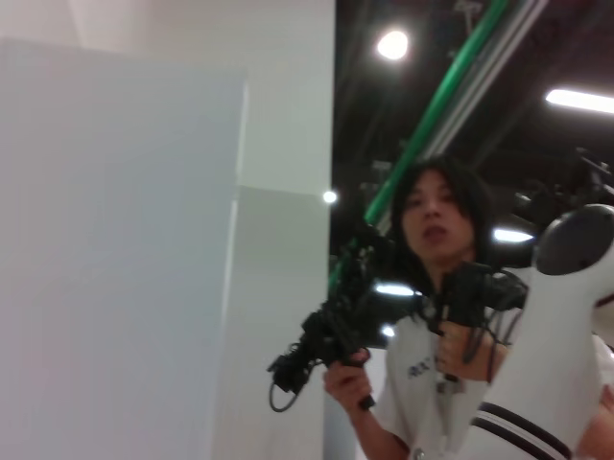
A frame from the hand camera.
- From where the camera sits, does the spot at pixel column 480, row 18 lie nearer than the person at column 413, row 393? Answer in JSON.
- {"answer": false}
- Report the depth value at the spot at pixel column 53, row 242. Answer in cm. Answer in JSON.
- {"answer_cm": 78.8}
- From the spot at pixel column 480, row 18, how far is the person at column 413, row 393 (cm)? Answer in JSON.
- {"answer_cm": 469.3}
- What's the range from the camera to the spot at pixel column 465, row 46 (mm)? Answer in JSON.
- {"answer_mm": 4754}
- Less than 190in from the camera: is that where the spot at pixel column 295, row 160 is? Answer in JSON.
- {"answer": true}
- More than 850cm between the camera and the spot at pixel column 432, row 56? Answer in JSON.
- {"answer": false}
